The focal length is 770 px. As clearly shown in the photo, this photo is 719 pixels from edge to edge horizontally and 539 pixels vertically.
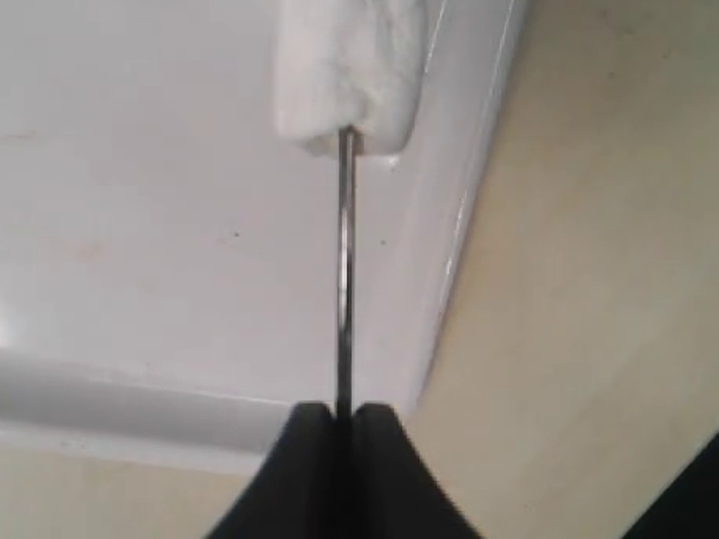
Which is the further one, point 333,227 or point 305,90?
point 333,227

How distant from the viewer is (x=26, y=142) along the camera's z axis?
0.187 meters

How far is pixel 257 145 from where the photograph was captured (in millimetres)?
203

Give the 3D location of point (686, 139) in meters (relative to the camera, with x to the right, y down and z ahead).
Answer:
(0.100, -0.040, 0.242)

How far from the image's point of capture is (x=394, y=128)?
10.0 cm

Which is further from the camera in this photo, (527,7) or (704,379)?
(704,379)

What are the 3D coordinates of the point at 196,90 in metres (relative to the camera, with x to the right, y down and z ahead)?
(-0.042, -0.046, 0.196)

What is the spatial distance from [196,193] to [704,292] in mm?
163

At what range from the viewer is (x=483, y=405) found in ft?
0.773

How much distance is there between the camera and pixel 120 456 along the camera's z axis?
20.0cm

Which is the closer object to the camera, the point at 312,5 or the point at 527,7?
the point at 312,5

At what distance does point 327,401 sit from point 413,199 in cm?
6.2

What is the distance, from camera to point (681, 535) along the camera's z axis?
280 mm

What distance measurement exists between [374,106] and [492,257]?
0.137 m

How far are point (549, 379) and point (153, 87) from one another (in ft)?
0.471

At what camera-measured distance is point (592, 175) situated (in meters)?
0.235

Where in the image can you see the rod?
(347, 271)

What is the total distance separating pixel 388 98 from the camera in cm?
9.9
